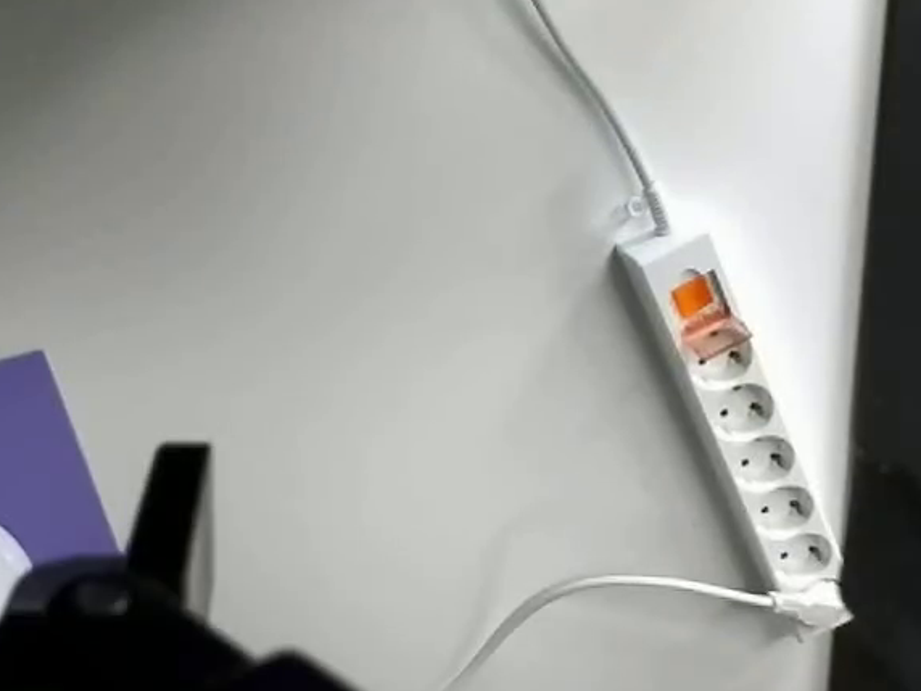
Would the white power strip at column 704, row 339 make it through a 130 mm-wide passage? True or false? true
